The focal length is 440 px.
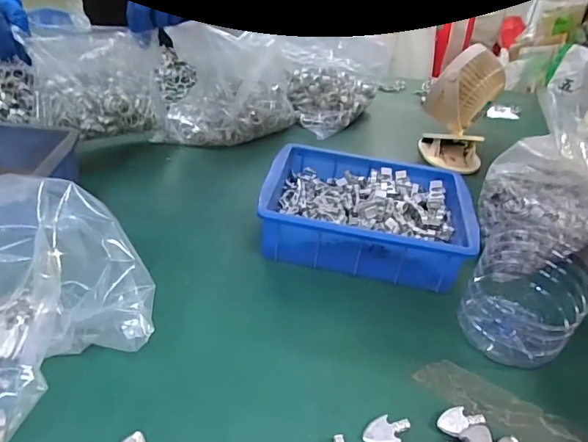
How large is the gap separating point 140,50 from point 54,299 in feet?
1.287

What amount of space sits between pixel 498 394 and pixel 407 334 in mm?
95

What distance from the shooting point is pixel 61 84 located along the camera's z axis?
0.604m

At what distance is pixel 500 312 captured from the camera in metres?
0.472

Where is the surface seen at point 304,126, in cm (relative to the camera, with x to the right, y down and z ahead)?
(2.0, -17.4, 80.6)

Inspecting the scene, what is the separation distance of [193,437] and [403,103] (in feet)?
2.882

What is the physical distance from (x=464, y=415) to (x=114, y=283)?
33.3 cm

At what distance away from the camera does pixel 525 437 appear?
0.368 meters

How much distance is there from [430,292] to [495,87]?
38.4cm

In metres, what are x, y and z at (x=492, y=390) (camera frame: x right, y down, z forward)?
(0.183, 0.156, 0.401)

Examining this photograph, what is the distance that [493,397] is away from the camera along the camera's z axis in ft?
1.298

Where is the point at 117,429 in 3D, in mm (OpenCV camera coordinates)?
(-137, 162, 337)

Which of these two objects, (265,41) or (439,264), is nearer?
(439,264)

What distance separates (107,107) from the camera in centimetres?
60.6

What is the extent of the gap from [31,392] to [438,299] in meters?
0.397

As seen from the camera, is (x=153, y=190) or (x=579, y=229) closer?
(x=579, y=229)

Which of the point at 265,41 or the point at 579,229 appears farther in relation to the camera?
the point at 265,41

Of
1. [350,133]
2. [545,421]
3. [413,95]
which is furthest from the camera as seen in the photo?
[413,95]

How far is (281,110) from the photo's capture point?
0.756 metres

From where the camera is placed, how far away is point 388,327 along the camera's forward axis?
448mm

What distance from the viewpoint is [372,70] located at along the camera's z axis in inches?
34.01

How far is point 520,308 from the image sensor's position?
19.01 inches

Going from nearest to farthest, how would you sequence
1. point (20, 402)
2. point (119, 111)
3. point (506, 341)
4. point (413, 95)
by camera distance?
point (20, 402)
point (506, 341)
point (119, 111)
point (413, 95)
